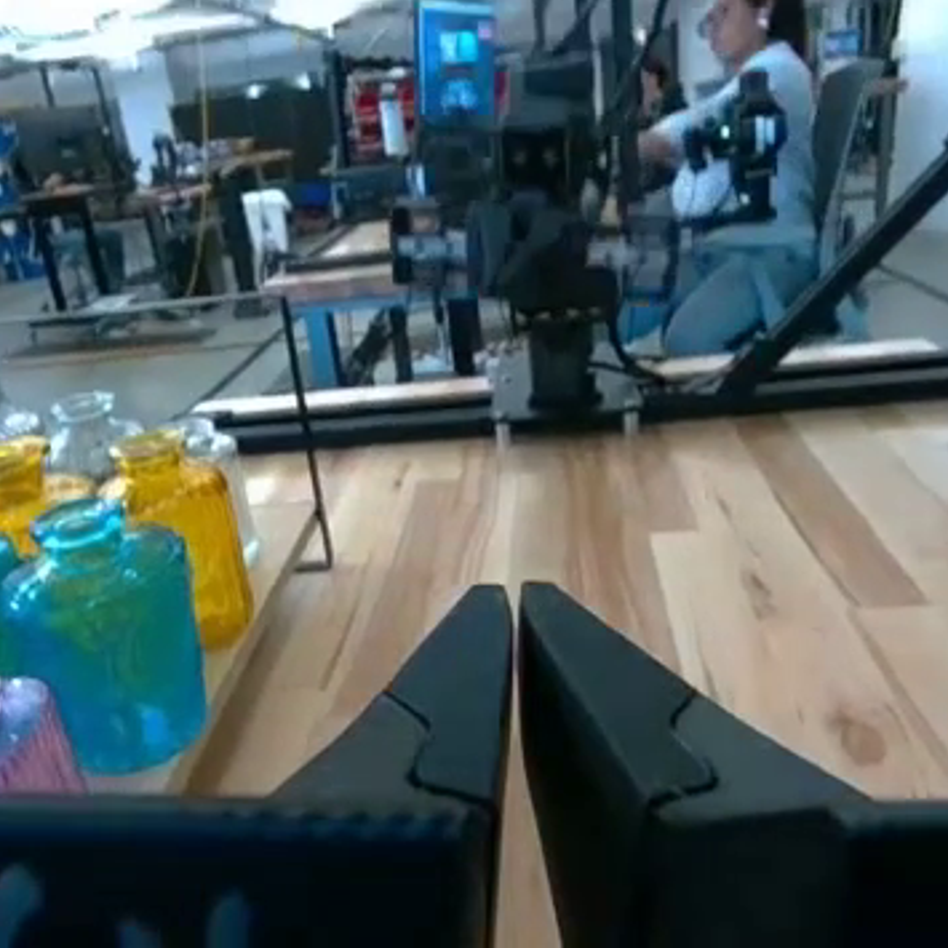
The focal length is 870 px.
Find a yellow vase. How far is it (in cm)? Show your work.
Position in the image: (172, 490)
Opposite edges: (131, 439), (250, 616)
Apparent span = √((250 - 131)² + (616 - 439)²) = 213 px
Real span ≈ 10.0 cm
Distance from the camera = focal length × real span / apparent span = 870 × 10.0 / 213 = 40.8 cm
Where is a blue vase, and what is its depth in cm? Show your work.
Position in the image: (94, 599)
Opposite edges: (83, 499), (123, 772)
Apparent span = √((123 - 83)² + (772 - 499)²) = 276 px
Real span ≈ 10.4 cm
Distance from the camera = focal length × real span / apparent span = 870 × 10.4 / 276 = 32.8 cm
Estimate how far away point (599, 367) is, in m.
0.750
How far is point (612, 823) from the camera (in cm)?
6.7
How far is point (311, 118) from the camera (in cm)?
456.7
